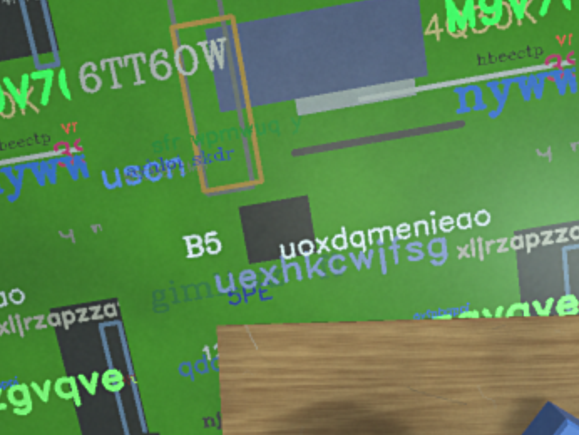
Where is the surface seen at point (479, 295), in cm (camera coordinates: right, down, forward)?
(8.7, 3.6, 23.9)

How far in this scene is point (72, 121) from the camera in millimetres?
220

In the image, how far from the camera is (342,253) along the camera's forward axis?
0.766 feet

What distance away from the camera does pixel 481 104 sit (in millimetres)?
223

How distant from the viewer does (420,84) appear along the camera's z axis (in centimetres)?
22.1

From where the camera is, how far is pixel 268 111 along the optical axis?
22.1cm

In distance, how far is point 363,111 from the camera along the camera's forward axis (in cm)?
22.3

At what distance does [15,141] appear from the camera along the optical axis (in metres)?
0.221

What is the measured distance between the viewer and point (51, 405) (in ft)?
0.796

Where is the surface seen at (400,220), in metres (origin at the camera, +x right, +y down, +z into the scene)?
(0.050, 0.001, 0.231)

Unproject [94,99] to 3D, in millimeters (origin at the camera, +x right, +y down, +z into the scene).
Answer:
(-84, -51, 218)

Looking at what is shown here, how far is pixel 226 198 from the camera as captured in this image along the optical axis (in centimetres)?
22.8
